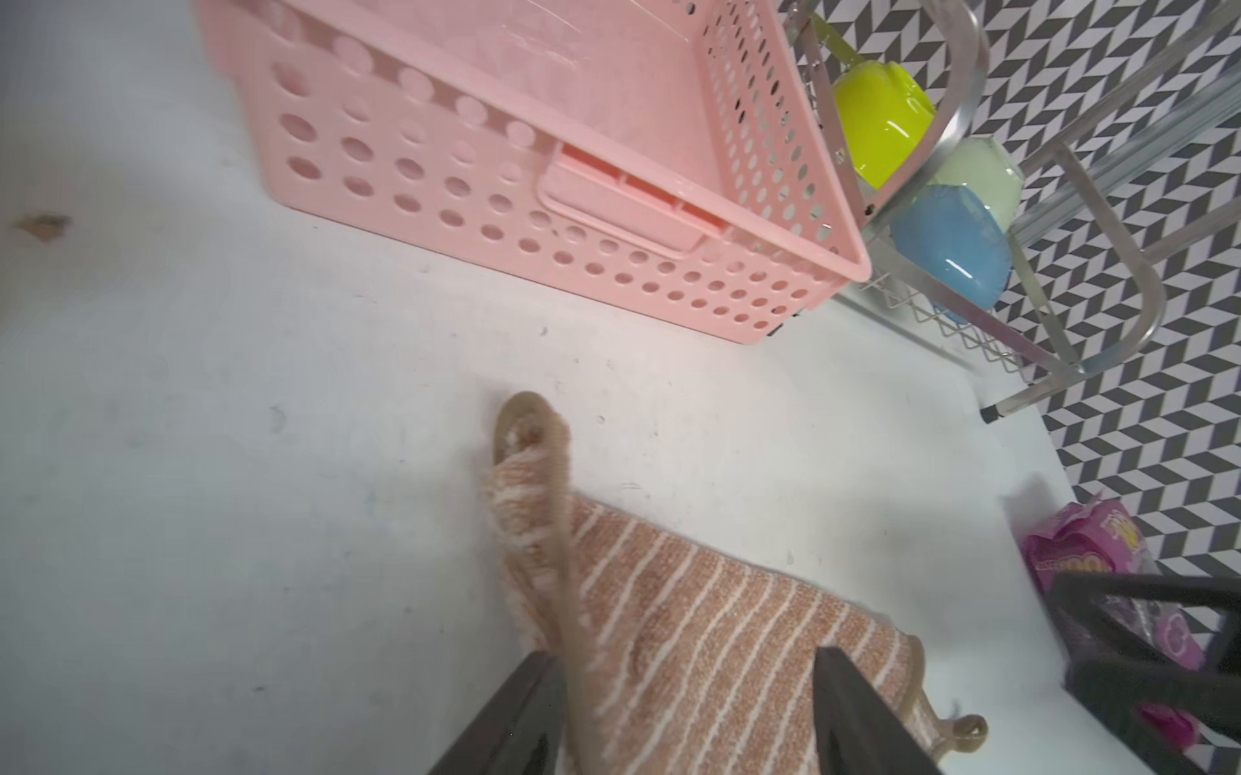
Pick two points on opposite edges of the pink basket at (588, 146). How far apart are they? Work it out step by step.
Actual size ~ 26.0 cm
Opposite edges: (263, 171), (835, 171)
Size in pixels = 835 - 263 = 572 px
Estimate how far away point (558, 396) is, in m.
0.200
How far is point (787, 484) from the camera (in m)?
0.259
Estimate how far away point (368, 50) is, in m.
0.116
